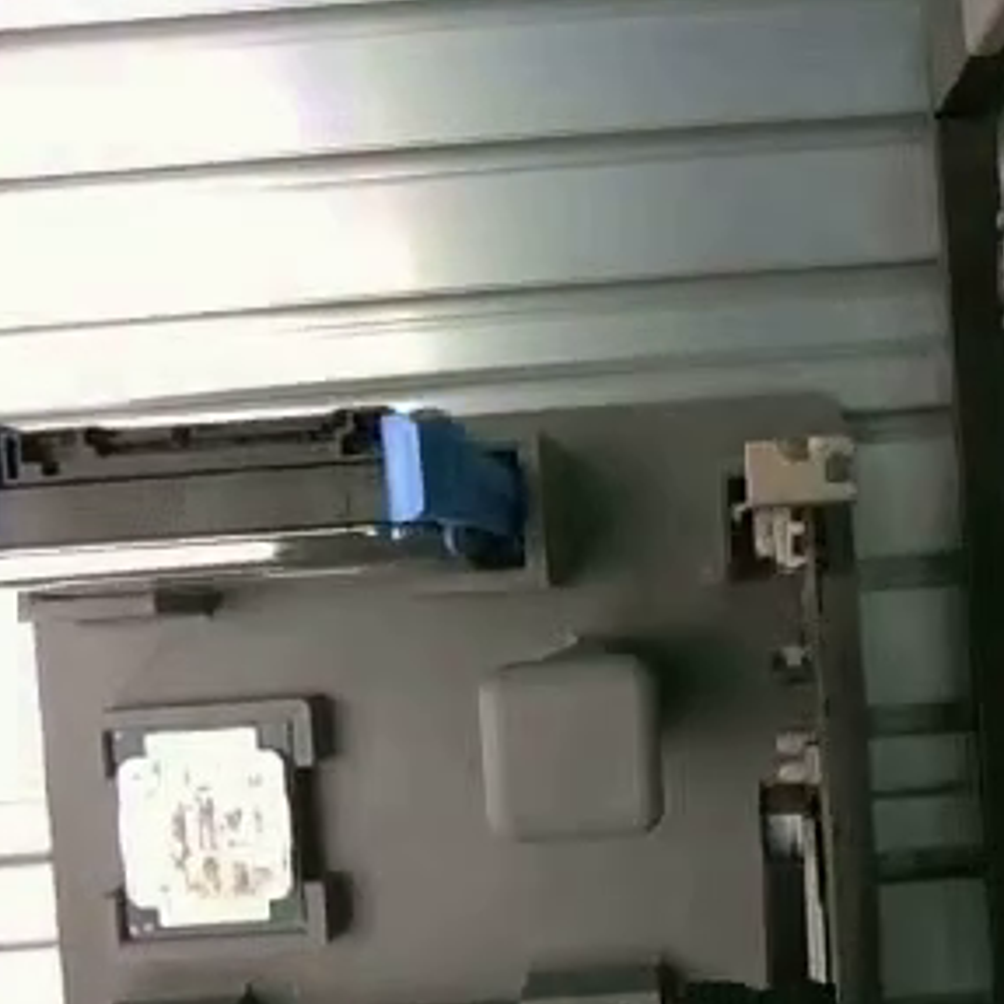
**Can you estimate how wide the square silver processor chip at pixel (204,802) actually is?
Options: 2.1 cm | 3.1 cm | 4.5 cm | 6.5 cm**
4.5 cm

